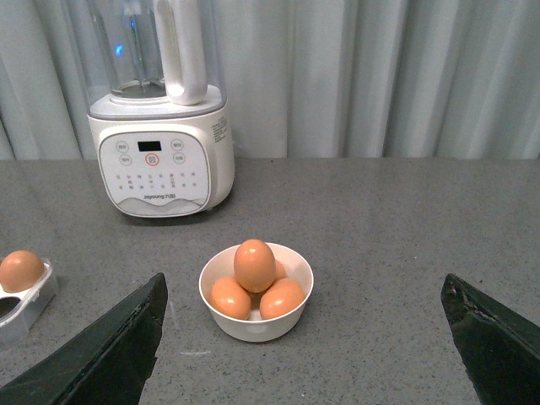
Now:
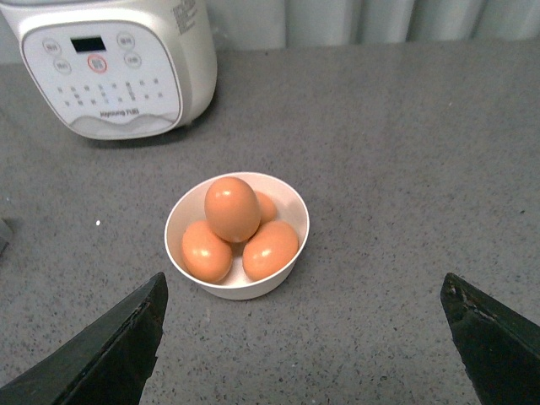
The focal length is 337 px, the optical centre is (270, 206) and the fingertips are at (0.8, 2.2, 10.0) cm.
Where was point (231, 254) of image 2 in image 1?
[250, 303]
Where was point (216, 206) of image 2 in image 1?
[243, 261]
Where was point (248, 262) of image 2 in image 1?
[265, 307]
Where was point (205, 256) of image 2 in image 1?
[230, 300]
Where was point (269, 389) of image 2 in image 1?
out of view
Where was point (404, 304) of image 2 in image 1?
[391, 348]
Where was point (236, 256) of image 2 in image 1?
[254, 308]
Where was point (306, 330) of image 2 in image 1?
[312, 367]
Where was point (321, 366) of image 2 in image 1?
[325, 396]
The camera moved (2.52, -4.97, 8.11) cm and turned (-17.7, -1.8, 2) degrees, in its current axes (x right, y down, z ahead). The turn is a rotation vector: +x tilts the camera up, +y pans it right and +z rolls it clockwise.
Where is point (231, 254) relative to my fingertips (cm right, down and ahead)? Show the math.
Same point in image 1: (250, 303)
Lens distortion: small
Corrected for the turn = (250, 303) rotated by (17.7, 1.8, -2) degrees = (263, 197)
Disparity in y = 197 − 254 = -57 px
Pixels from centre = 197 − 206 = -9 px
Depth = (focal length × move down − pixels from centre × move ahead) / disparity = (337 × (-4.97) − (-9) × 8.11) / (-57) = (-1674.89 − (-72.99)) / (-57) = -1601.9 / (-57) = 28.1 cm
Right of the camera = (x − centre x) × depth / focal length = (231 − 270) × 28.1 / 337 = -3.3 cm
Down from the camera = (y − centre y) × depth / focal length = (254 − 206) × 28.1 / 337 = 4.0 cm
Offset = (right, down, depth) − fingertips = (-3.3, 4.0, 28.1) − (0.8, 2.2, 10.0) = (-4.1, 1.8, 18.1) cm
Between the fingers? no
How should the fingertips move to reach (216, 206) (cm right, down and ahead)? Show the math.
Same point in image 1: (243, 261)
Lens distortion: small
Corrected for the turn = (243, 261) rotated by (17.7, 1.8, -2) degrees = (254, 157)
Disparity in y = 157 − 206 = -49 px
Pixels from centre = 157 − 206 = -49 px
Depth = (focal length × move down − pixels from centre × move ahead) / disparity = (337 × (-4.97) − (-49) × 8.11) / (-49) = (-1674.89 − (-397.39)) / (-49) = -1277.5 / (-49) = 26.1 cm
Right of the camera = (x − centre x) × depth / focal length = (216 − 270) × 26.1 / 337 = -4.2 cm
Down from the camera = (y − centre y) × depth / focal length = (206 − 206) × 26.1 / 337 = 0.0 cm
Offset = (right, down, depth) − fingertips = (-4.2, 0.0, 26.1) − (0.8, 2.2, 10.0) = (-5.0, -2.2, 16.1) cm
Between the fingers? no
